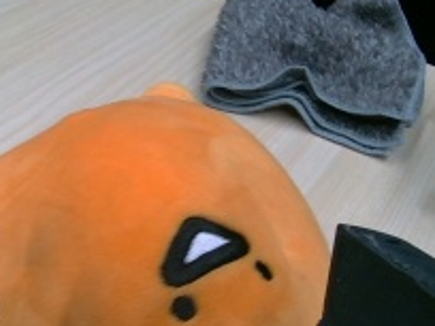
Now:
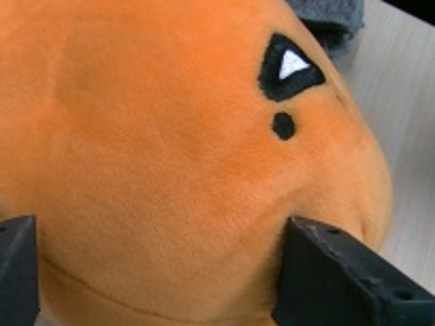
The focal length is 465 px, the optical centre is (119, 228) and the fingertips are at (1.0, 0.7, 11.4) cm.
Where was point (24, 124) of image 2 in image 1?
[2, 290]
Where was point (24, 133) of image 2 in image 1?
[1, 297]
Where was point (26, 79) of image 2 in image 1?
[7, 251]
